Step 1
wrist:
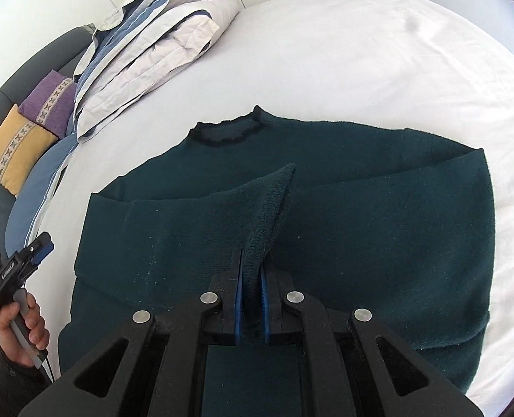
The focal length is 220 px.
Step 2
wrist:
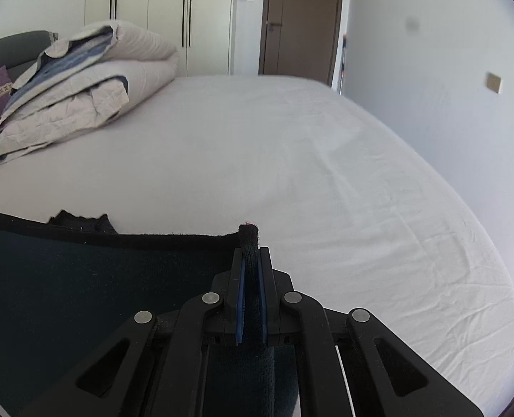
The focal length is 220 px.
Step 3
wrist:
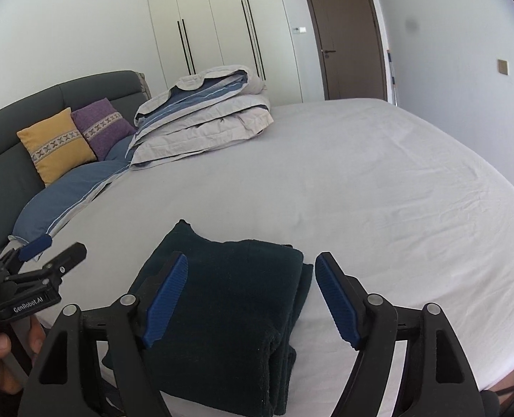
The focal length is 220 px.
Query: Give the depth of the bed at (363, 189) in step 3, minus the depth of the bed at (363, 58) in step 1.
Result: 0.240 m.
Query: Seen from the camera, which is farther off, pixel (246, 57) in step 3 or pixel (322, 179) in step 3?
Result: Pixel (246, 57) in step 3.
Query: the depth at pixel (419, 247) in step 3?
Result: 0.336 m.
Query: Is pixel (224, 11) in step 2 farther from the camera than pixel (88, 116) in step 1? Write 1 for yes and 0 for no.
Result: 1
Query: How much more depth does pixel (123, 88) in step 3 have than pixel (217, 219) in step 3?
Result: 1.088 m.
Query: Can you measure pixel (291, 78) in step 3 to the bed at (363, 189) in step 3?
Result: 2.770 m.
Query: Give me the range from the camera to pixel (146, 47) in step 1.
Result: 0.499 m.
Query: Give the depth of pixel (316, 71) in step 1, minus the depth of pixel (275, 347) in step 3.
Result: 0.079 m.
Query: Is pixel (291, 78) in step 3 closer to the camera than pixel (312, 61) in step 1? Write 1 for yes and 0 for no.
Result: 0
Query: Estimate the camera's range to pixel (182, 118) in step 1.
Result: 0.386 m.
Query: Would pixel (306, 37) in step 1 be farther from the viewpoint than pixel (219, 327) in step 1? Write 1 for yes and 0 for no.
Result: 1
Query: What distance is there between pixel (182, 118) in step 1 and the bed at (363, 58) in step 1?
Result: 0.358 m.
